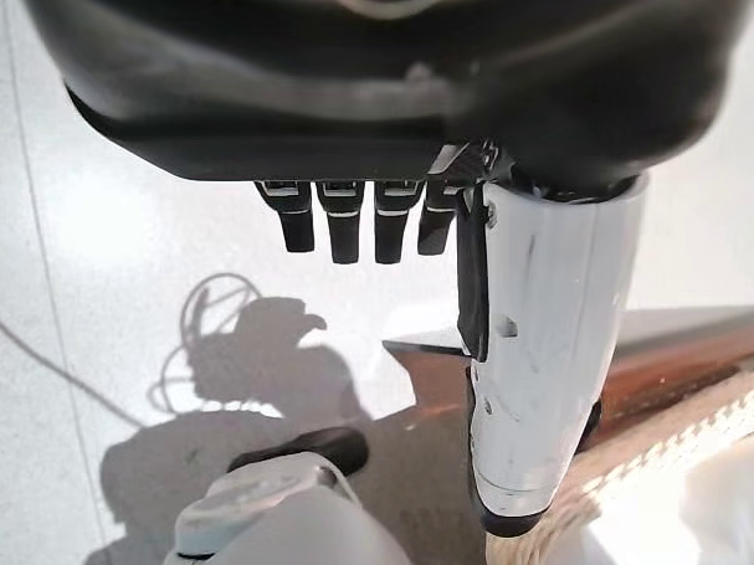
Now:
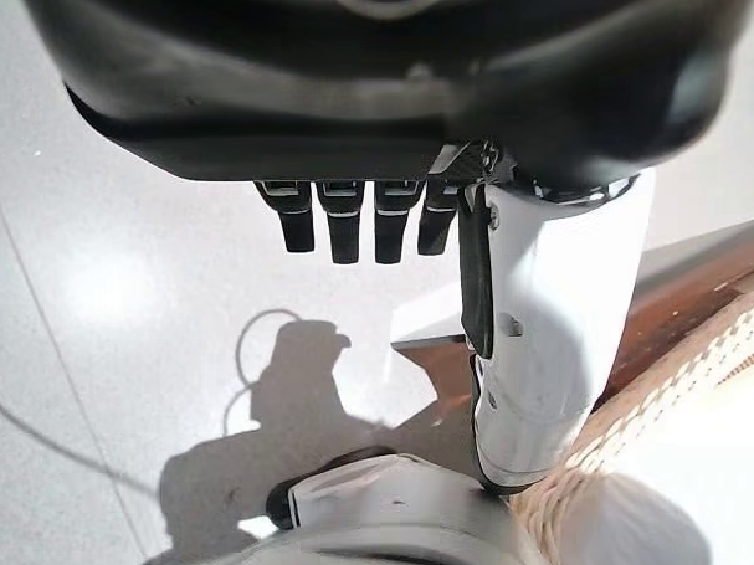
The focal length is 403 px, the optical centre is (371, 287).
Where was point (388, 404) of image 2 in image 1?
[367, 398]
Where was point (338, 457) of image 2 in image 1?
[307, 440]
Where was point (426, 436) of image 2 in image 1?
[396, 438]
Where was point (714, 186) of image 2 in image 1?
[721, 262]
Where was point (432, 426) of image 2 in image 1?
[404, 429]
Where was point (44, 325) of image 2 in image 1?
[39, 242]
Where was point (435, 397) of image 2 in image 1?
[413, 402]
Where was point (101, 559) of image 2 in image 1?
[47, 490]
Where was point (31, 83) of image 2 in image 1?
out of view
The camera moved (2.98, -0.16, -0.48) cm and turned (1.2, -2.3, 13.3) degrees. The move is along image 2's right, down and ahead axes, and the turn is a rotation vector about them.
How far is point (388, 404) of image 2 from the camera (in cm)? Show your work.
Same point in image 1: (367, 398)
Lens distortion: small
Without the rotation = (367, 398) rotated by (-1.2, 2.3, -13.3) degrees = (410, 403)
Shift in x = 410 - 388 = 22 px
Pixels from centre = 410 - 371 = 39 px
Depth = (focal length · move right - pixels from centre · move ahead) / shift = (403 · 2.98 - 39 · (-0.48)) / 22 = (1200.94 - (-18.72)) / 22 = 1219.66 / 22 = 55.4 cm
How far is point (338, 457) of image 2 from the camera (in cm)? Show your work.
Same point in image 1: (307, 440)
Lens distortion: small
Without the rotation = (307, 440) rotated by (-1.2, 2.3, -13.3) degrees = (361, 458)
Shift in x = 361 - 338 = 23 px
Pixels from centre = 361 - 371 = -10 px
Depth = (focal length · move right - pixels from centre · move ahead) / shift = (403 · 2.98 - (-10) · (-0.48)) / 23 = (1200.94 - 4.8) / 23 = 1196.14 / 23 = 52.0 cm
